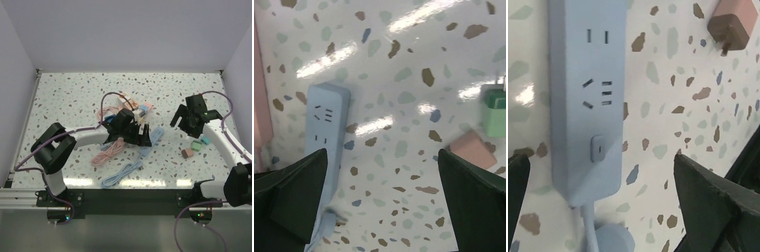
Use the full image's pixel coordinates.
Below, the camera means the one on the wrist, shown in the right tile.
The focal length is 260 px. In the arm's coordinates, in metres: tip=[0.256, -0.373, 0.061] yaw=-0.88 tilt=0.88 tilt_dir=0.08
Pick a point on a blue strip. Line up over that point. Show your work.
Blue strip: pixel (584, 86)
Spot straight below the gripper: (581, 149)
Gap right in the picture ≈ 0.001 m
Gap up in the picture ≈ 0.039 m
Picture right, in the arm's axes = (cos(yaw), sin(yaw)) = (cos(-0.88), sin(-0.88)) = (0.637, -0.771)
Picture up, in the arm's axes = (-sin(yaw), cos(yaw)) = (0.771, 0.637)
Move = gap right × picture right + gap up × picture up = 0.001 × (0.637, -0.771) + 0.039 × (0.771, 0.637) = (0.031, 0.024) m
Goal = tip + move = (0.256, -0.373) + (0.031, 0.024) = (0.287, -0.349) m
Distance to move = √(0.031² + 0.024²) = 0.039 m
Lined up already (within 0.02 m)? 0.039 ≥ 0.02, so no
